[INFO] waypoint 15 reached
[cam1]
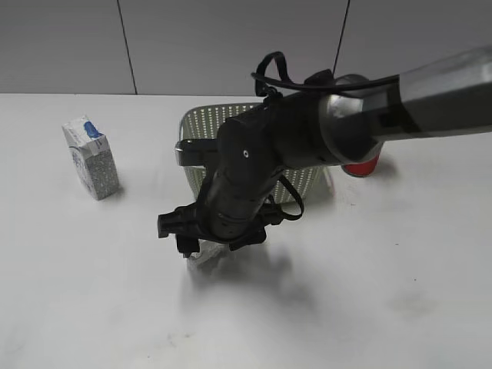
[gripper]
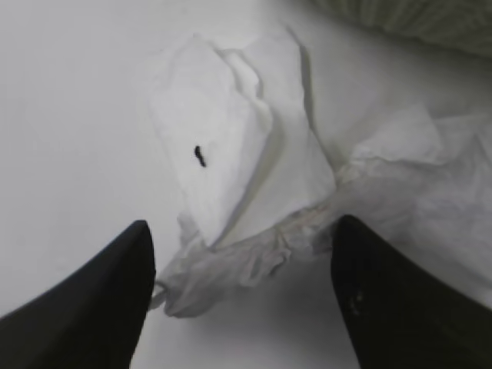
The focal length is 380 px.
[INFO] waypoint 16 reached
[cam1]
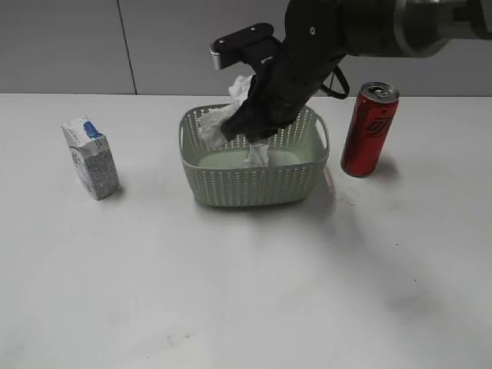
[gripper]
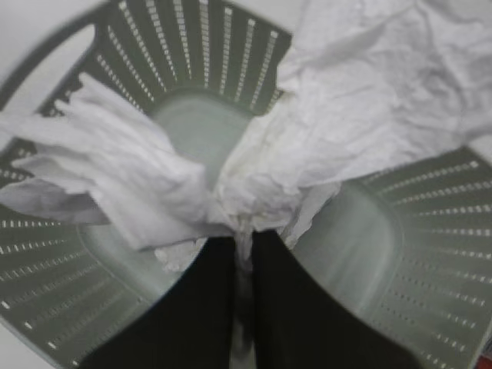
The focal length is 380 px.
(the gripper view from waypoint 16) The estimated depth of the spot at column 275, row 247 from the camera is 10 centimetres.
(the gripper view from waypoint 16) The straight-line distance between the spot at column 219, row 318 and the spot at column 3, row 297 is 14 centimetres.
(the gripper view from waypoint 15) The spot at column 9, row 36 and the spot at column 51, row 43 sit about 2 centimetres from each other.
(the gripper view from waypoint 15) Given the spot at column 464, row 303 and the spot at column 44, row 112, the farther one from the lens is the spot at column 44, row 112.
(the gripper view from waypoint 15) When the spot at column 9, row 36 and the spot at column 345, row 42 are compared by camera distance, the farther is the spot at column 9, row 36.
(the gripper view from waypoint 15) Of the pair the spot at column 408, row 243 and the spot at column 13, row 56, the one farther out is the spot at column 13, row 56.
